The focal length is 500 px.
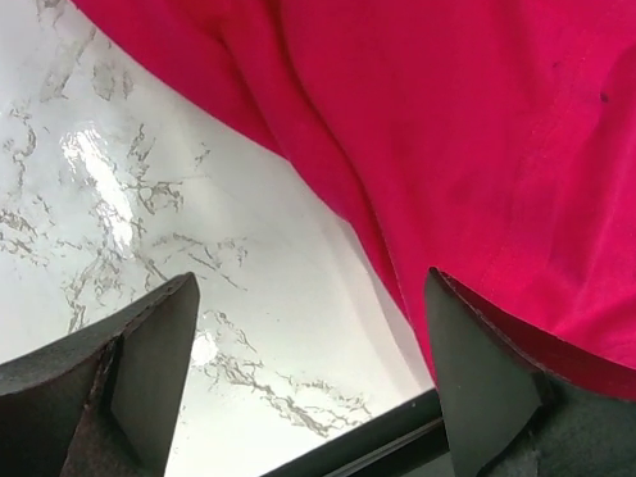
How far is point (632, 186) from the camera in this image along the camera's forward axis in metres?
0.21

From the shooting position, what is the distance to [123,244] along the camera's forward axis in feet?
0.59

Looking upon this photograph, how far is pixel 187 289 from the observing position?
0.14m

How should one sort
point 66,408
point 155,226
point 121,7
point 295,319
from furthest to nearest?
point 295,319
point 155,226
point 121,7
point 66,408

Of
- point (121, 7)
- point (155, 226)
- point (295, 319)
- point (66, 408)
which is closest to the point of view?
point (66, 408)

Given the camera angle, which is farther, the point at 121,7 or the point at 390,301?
the point at 390,301

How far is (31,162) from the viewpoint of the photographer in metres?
0.17

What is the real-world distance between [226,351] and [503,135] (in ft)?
0.45

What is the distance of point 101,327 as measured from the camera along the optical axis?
4.01 inches

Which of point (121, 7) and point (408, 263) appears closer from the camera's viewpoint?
point (121, 7)

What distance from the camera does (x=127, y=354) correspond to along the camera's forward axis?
9.4 cm

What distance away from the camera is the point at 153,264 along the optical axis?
0.602ft

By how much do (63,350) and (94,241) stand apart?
0.10m

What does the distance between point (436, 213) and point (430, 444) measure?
4.46 inches

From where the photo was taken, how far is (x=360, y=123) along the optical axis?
17.6cm

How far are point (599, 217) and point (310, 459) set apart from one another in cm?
16.2

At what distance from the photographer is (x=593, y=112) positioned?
7.85 inches

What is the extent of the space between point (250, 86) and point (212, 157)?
0.03 m

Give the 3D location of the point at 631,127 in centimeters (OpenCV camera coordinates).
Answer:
(12.9, -4.6, 20.5)

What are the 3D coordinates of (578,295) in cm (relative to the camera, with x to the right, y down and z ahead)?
(11.1, 2.4, 21.5)

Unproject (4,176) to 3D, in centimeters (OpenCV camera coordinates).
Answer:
(-10.5, -2.1, 16.5)

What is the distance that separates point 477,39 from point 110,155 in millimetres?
138

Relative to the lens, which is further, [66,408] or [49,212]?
[49,212]
